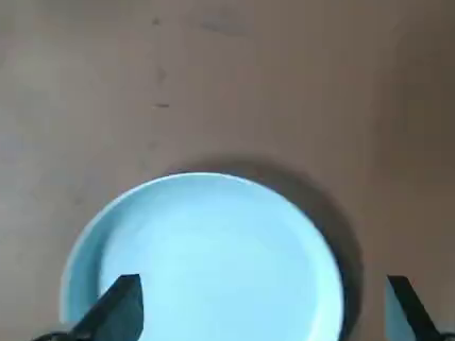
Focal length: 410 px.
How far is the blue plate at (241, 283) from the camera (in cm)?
27.4
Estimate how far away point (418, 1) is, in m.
0.278
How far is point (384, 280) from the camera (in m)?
0.295
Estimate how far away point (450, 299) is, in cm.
29.8
